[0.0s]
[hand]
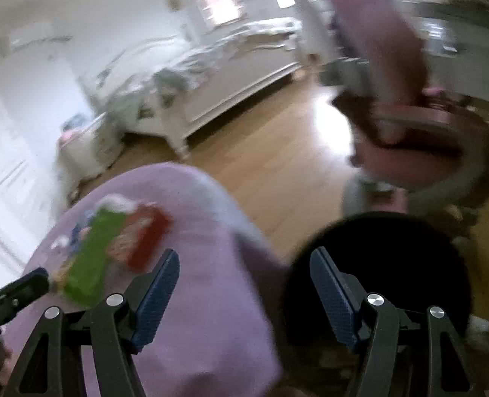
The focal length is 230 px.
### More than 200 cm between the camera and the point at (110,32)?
Yes.

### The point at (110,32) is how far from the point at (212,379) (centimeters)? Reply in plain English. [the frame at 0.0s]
distance from the point at (212,379) to the point at (110,32) is roughly 428 cm

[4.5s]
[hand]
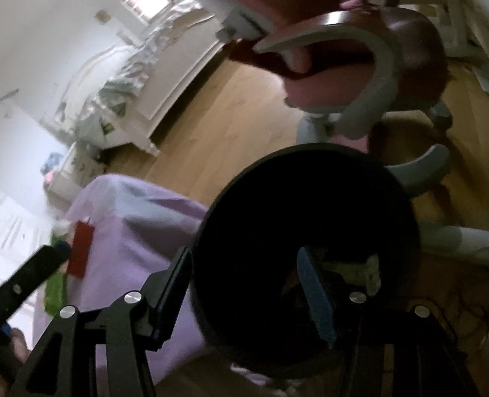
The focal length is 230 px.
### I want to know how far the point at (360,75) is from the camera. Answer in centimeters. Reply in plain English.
The point at (360,75) sits 35 cm from the camera.

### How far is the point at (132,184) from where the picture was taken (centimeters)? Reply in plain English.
The camera sees the point at (132,184) at a depth of 40 cm.

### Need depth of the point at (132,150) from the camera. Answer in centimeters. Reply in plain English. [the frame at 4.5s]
Measured from the camera, the point at (132,150) is 236 cm away.

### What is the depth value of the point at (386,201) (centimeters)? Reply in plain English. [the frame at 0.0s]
Relative to the camera, the point at (386,201) sits at a depth of 75 cm.

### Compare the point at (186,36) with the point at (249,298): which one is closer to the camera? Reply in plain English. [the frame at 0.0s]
Between the point at (186,36) and the point at (249,298), the lens is nearest to the point at (249,298).

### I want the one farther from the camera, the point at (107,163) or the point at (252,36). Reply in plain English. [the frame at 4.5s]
When the point at (107,163) and the point at (252,36) are compared by camera distance, the farther is the point at (107,163).

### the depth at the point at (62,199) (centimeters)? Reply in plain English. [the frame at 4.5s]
The estimated depth of the point at (62,199) from the camera is 238 cm.

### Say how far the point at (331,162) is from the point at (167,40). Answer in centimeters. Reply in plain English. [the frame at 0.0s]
The 3D distance between the point at (331,162) and the point at (167,40) comes to 373 cm.

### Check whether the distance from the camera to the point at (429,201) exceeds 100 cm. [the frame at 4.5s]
No.

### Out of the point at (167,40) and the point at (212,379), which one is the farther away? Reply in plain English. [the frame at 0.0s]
When the point at (167,40) and the point at (212,379) are compared by camera distance, the farther is the point at (167,40).

